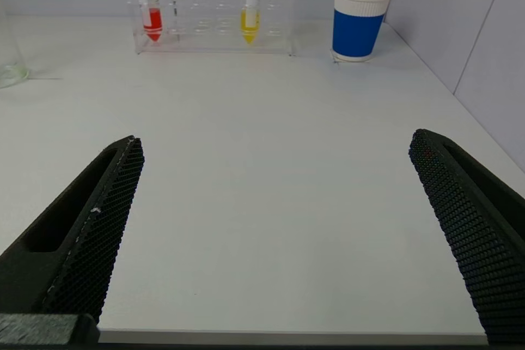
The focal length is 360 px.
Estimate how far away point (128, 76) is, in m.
0.47
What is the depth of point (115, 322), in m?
0.21
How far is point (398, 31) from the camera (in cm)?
61.1
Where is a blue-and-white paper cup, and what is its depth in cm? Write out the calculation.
Location: (361, 0)
Endpoints: (334, 22), (380, 24)
Size in the image = sqrt((380 - 334)**2 + (24 - 22)**2) = 46 px
Actual size ~ 6.3 cm
Depth = focal length * actual size / size in the image = 360 * 6.3 / 46 = 49.3 cm
